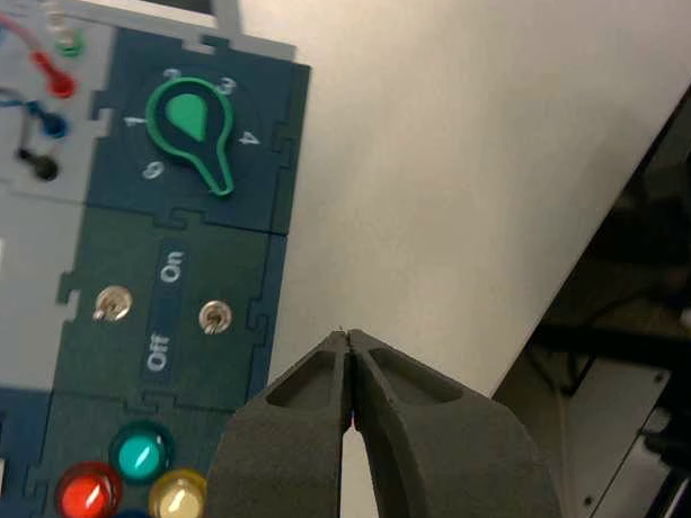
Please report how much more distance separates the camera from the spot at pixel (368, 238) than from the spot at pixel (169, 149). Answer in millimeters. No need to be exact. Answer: 131 mm
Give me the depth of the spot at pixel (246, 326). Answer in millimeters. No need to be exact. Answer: 272 mm
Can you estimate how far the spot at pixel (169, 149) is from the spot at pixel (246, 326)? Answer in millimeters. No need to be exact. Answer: 104 mm
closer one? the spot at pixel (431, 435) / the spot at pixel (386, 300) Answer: the spot at pixel (431, 435)
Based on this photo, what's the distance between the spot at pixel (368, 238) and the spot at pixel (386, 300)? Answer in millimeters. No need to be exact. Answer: 50 mm
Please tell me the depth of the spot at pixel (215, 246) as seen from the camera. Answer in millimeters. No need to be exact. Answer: 270 mm
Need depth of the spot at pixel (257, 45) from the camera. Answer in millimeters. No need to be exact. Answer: 279 mm
